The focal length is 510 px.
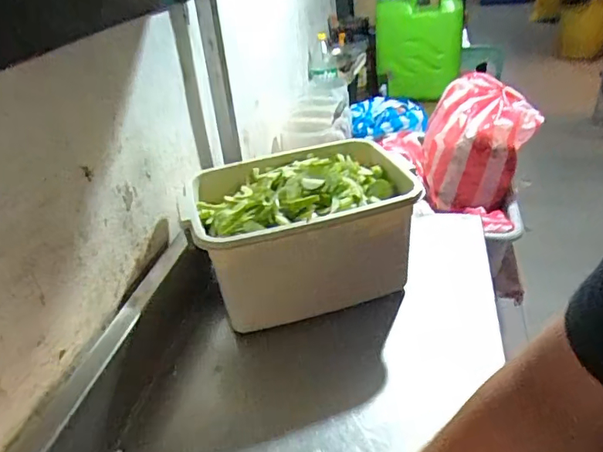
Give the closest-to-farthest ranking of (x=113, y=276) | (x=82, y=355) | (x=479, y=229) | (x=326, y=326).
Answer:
1. (x=82, y=355)
2. (x=113, y=276)
3. (x=326, y=326)
4. (x=479, y=229)

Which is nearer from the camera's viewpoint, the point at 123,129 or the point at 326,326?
the point at 123,129

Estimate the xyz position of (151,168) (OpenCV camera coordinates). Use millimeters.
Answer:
(-221, -85, 757)

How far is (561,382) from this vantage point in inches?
14.50

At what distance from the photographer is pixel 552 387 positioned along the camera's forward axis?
0.370 m

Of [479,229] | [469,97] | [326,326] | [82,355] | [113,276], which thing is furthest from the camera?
[469,97]

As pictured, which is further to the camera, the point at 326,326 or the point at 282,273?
the point at 326,326

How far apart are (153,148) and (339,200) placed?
29.3cm

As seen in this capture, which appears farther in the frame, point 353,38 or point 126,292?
point 353,38

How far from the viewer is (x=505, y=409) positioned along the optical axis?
1.245 ft

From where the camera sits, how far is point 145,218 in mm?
745

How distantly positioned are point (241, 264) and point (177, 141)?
0.281 m

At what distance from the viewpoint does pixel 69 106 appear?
0.562 meters

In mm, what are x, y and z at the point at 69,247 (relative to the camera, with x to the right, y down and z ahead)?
(-265, 24, 586)

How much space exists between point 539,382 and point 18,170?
1.649 feet

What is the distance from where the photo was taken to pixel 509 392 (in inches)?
14.95

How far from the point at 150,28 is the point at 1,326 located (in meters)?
0.426

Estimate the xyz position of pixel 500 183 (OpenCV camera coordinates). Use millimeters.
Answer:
(420, -89, 1081)

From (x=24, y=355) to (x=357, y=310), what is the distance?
1.468ft

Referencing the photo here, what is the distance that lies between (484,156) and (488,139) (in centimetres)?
3.4

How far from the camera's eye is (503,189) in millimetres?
1091

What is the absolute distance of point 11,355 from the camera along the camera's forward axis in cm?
50.7

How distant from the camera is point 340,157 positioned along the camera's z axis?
81.1cm
